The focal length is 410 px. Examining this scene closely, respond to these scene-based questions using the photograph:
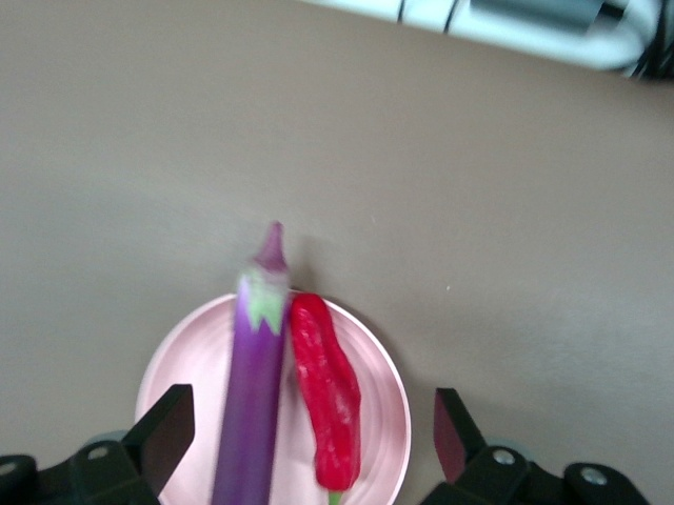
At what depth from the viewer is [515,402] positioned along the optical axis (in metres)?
0.301

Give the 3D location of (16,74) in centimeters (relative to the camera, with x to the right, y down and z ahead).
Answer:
(-28.7, -16.2, 35.9)

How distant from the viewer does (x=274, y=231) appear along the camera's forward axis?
27.1cm

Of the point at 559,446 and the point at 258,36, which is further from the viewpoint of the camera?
the point at 258,36

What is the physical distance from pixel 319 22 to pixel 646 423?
0.397 m

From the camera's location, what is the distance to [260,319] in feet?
0.845

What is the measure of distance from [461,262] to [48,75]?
389 mm

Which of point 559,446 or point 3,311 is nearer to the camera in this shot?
point 559,446

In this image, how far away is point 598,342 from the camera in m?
0.298

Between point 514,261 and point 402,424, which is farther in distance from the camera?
point 514,261

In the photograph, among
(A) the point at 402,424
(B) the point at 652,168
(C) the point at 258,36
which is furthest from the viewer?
(C) the point at 258,36

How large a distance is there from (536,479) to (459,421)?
26 millimetres

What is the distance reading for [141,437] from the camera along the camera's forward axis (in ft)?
0.379

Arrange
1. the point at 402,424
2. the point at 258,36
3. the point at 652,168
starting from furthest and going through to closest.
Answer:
the point at 258,36 → the point at 652,168 → the point at 402,424

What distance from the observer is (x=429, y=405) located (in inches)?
12.07

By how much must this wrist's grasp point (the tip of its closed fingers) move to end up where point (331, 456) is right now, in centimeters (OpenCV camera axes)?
(0.4, 6.8, 10.1)

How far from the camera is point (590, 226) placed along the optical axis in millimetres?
305

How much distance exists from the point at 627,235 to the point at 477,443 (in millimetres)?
266

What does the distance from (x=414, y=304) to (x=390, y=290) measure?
2.1 centimetres

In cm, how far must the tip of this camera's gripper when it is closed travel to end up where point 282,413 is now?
16.2

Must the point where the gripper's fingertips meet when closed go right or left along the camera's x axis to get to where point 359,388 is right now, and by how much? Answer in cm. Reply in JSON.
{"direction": "right", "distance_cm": 2.4}

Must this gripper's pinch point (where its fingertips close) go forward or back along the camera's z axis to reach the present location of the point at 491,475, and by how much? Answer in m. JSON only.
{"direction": "back", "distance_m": 0.067}

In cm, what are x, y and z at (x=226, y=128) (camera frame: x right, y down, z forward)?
(-9.4, -10.6, 33.7)

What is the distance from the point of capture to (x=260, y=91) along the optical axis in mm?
337

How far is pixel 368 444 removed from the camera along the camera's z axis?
29.8cm

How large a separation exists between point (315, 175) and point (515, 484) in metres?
0.269

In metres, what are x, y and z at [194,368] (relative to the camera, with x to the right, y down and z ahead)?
(-0.114, 0.087, 0.317)
